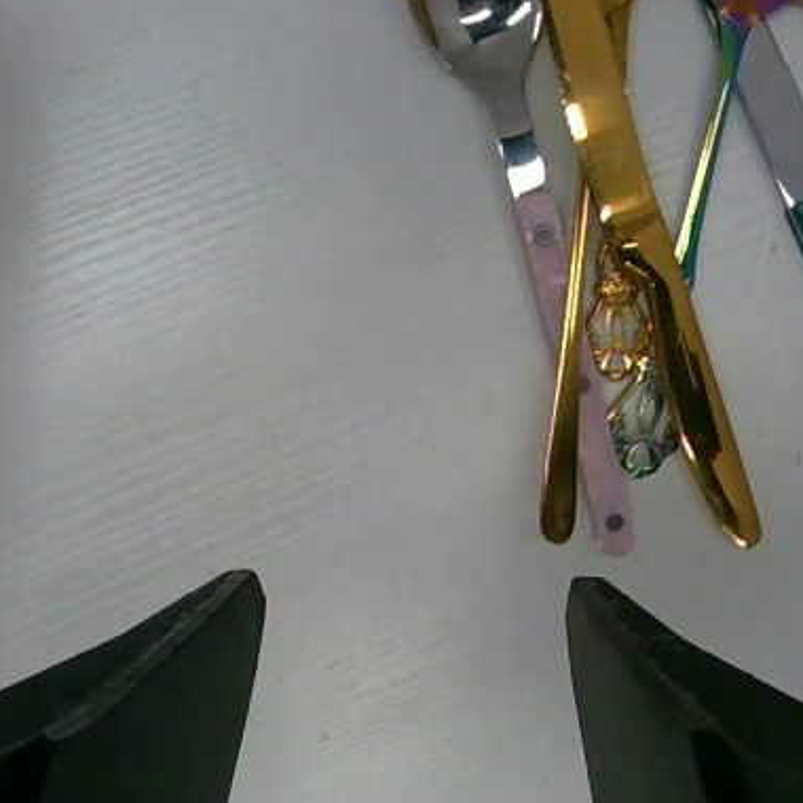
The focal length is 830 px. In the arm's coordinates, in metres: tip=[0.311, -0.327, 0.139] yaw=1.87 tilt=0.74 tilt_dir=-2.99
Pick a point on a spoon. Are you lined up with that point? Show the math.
Spoon: pixel (482, 24)
Where the gripper would land if it went straight down: (381, 495)
Offset right in the picture: about 0.027 m
Offset up in the picture: about 0.132 m
Picture right, in the arm's axes = (cos(yaw), sin(yaw)) = (cos(1.87), sin(1.87)) = (-0.295, 0.956)
Picture up, in the arm's axes = (-sin(yaw), cos(yaw)) = (-0.956, -0.295)
Move = offset right * picture right + offset up * picture up = 0.027 * (-0.295, 0.956) + 0.132 * (-0.956, -0.295) = (-0.134, -0.013) m
Target = tip + move = (0.311, -0.327) + (-0.134, -0.013) = (0.177, -0.340) m
Distance to move = sqrt((-0.134)^2 + (-0.013)^2) = 0.135 m
Lined up (within 0.02 m)? 0.135 >= 0.02, so no
